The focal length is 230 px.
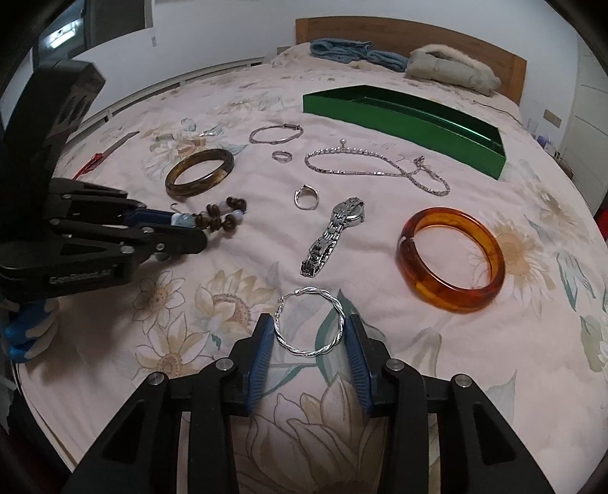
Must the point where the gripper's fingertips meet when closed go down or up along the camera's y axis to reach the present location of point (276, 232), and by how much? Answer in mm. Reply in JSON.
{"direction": "up", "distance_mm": 54}

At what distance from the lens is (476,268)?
0.403 ft

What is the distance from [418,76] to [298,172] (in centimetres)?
130.0

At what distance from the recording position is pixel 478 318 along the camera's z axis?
102mm

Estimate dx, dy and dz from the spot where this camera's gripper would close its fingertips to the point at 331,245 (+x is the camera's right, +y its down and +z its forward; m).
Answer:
(0.013, -0.045, 0.014)

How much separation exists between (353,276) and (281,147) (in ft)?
0.58

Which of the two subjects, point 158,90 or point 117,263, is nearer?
point 117,263

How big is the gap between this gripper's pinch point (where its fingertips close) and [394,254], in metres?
0.06

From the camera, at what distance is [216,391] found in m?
0.06

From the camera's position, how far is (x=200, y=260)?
0.453 feet

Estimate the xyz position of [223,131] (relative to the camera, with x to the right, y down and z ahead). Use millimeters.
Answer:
(-123, -183, 284)

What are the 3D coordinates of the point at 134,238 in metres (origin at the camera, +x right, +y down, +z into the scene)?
(-0.093, -0.011, 0.099)

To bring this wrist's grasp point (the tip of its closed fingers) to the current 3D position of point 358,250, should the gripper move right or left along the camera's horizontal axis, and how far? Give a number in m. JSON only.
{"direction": "right", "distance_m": 0.028}

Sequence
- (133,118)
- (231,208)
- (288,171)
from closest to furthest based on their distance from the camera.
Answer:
(231,208) < (288,171) < (133,118)

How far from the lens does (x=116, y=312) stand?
0.11 metres

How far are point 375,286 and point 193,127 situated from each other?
37.9 centimetres

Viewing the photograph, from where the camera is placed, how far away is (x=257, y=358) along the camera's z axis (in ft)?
0.27

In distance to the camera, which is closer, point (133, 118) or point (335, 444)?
point (335, 444)

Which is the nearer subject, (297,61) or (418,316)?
(418,316)

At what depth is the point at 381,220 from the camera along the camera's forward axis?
0.508 ft

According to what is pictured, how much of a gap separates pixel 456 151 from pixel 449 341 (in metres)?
0.23

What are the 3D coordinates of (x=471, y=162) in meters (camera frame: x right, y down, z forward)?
(0.191, -0.115, 0.211)

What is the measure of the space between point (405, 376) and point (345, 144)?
0.23m

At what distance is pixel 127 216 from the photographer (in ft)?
0.39

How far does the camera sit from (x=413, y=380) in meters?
0.07

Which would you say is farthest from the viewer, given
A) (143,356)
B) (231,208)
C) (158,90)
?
(158,90)

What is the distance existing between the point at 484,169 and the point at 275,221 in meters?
0.25
